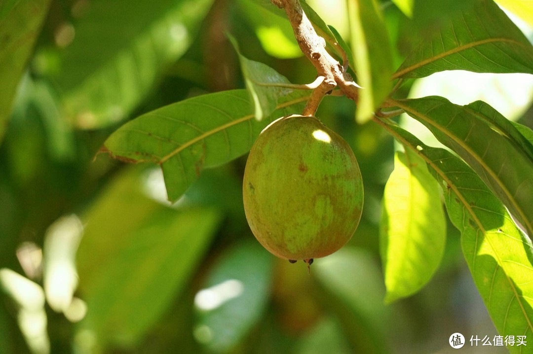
In this image, the depth of the green fruit seen at x=302, y=189 is roughly 17 in.
The depth of pixel x=333, y=162 is 17 in.
The distance of pixel x=333, y=162 from pixel x=476, y=48 is about 5 in.
The green fruit seen at x=302, y=189 and pixel x=206, y=112 sit about 4 in from each other.
Pixel x=206, y=112 has a depth from the camera of 20 in.
From the viewpoint of this photo, pixel x=476, y=48 is 19 in away.
